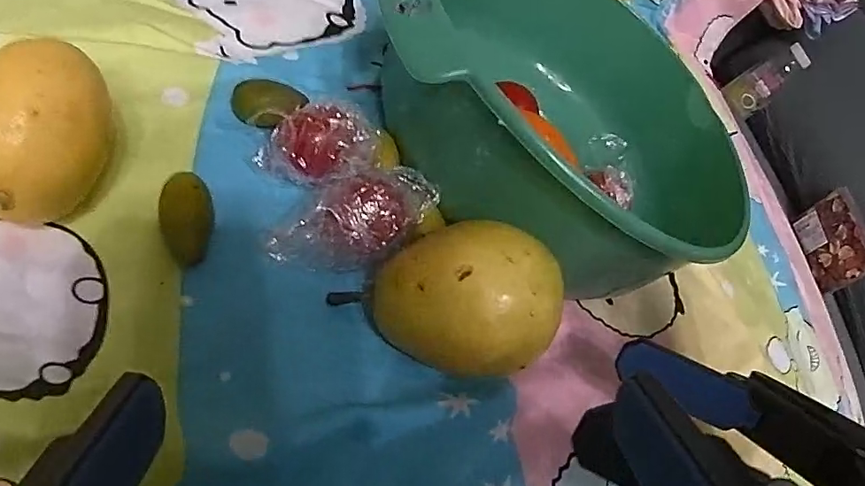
Operator: Of the two upright gridlines in a rule-of-thirds overlay, which one, right or left, is more distant from the lemon?
Robot: right
Operator: Which direction, right or left from the camera's perspective, does the small green fruit @ (x=186, y=215) travel if someone pushes it directly toward the lemon?
Robot: left
Operator: Which has less clearance from the photo's top edge, the small green fruit @ (x=186, y=215) or the lemon?
Robot: the lemon
Operator: Want the small green fruit @ (x=186, y=215) farther from the image centre? Push it from which side, left or right?
Robot: right
